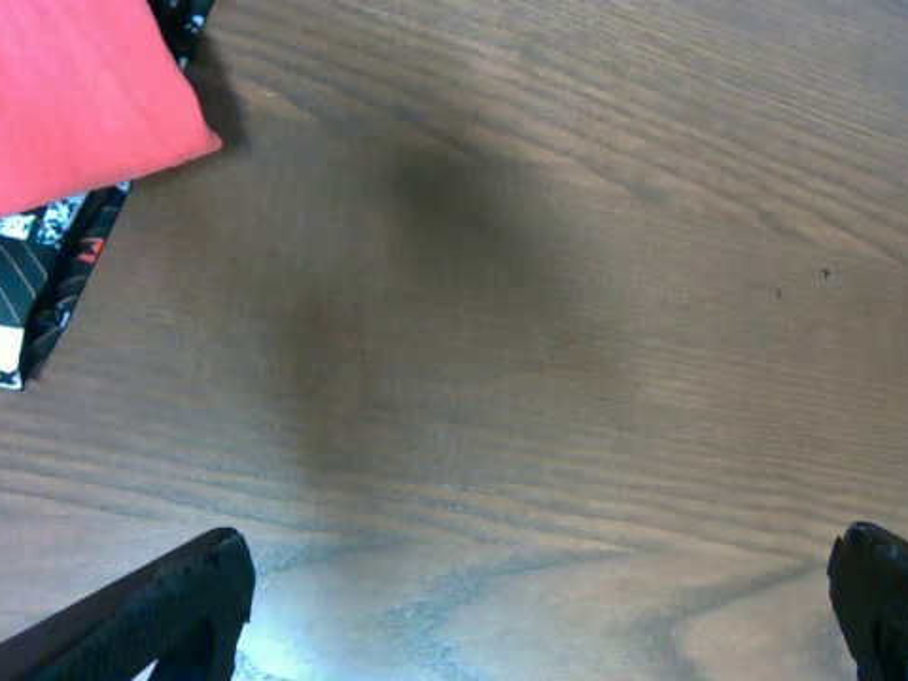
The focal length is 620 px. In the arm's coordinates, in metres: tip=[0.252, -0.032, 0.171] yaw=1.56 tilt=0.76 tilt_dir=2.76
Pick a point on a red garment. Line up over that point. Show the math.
Red garment: pixel (67, 104)
Where the gripper would land: (403, 513)
Offset right in the image ≈ -0.122 m
Offset up in the image ≈ 0.131 m
Image right, in the arm's axes = (cos(yaw), sin(yaw)) = (cos(1.56), sin(1.56)) = (0.011, 1.000)
Image up, in the arm's axes = (-sin(yaw), cos(yaw)) = (-1.000, 0.011)
Move = offset right × image right + offset up × image up = -0.122 × (0.011, 1.000) + 0.131 × (-1.000, 0.011) = (-0.132, -0.121) m
New position = tip + move = (0.252, -0.032) + (-0.132, -0.121) = (0.120, -0.153) m
Distance to move = √((-0.132)² + (-0.121)²) = 0.179 m
Lined up before the move (within 0.02 m)? 0.179 ≥ 0.02, so no
